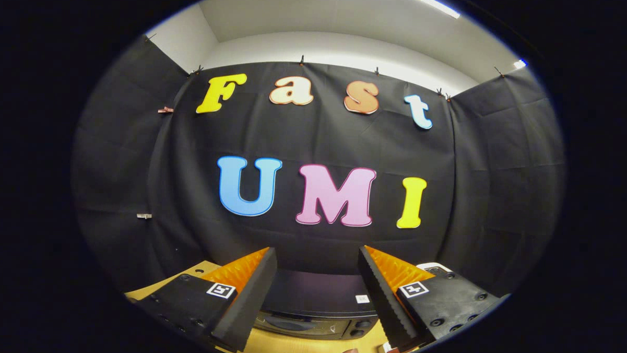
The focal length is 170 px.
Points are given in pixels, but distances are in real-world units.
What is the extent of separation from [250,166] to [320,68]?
0.81 metres

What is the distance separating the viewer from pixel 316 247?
72.6 cm

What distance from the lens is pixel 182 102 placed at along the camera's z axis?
0.83m

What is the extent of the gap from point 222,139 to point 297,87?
1.726 feet

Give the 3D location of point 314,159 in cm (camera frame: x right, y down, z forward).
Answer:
(0.2, -9.0, 79.0)

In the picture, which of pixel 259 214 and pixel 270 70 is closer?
pixel 259 214

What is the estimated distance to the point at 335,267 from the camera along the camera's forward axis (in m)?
0.71

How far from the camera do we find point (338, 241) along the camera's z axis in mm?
728

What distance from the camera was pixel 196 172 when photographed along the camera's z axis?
30.34 inches

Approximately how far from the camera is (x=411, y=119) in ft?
2.73

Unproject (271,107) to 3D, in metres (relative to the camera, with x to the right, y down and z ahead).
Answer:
(-0.225, -0.425, 0.830)

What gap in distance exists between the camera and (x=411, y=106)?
0.85 meters

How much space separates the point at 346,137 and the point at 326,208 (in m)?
0.40

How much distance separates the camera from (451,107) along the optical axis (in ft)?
2.74

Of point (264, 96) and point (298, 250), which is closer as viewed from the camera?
point (298, 250)

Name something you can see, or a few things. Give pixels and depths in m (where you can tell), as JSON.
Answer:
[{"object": "small pale sticker", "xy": [362, 298], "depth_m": 0.303}, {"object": "toaster oven", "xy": [315, 308]}, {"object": "light wooden table", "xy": [291, 348]}]

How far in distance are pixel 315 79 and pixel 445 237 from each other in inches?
52.52
